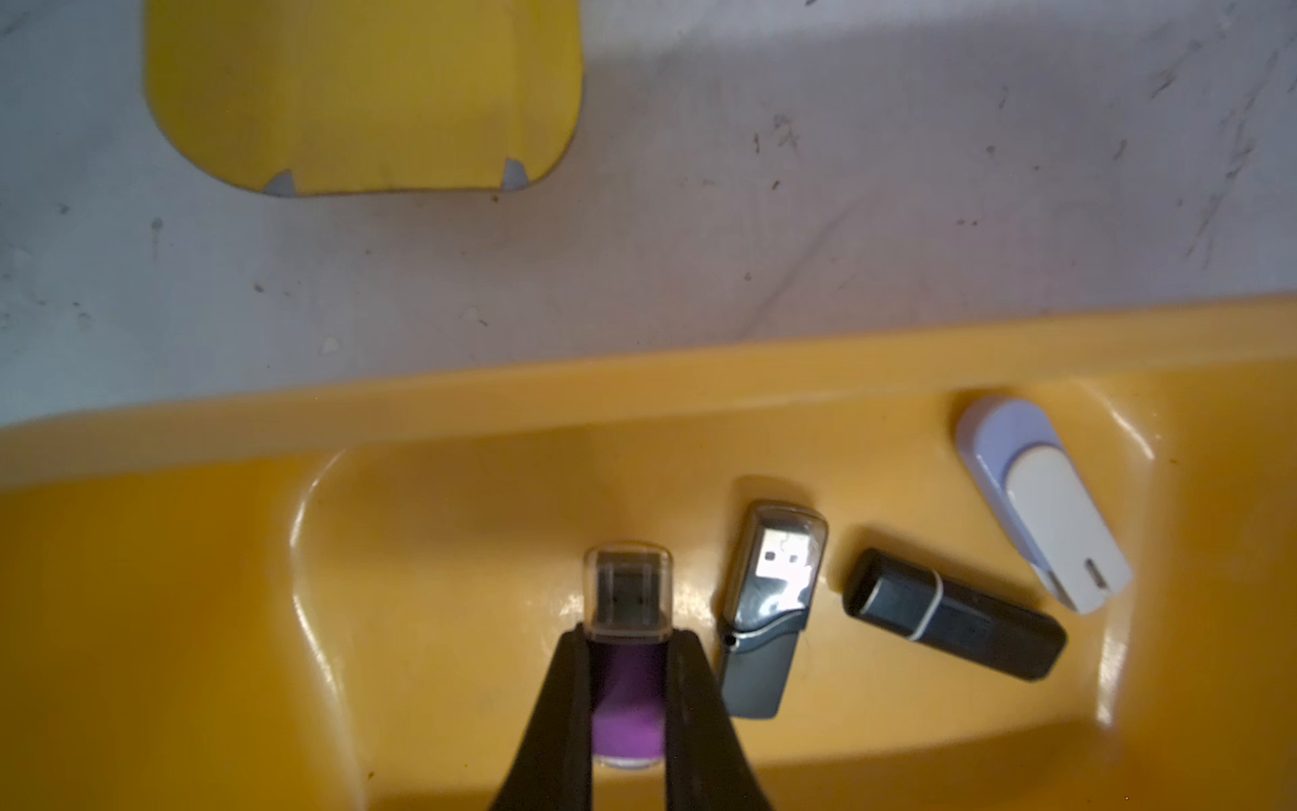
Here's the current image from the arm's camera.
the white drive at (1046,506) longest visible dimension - 6 cm
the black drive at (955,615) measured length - 6 cm
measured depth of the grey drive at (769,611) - 11 cm
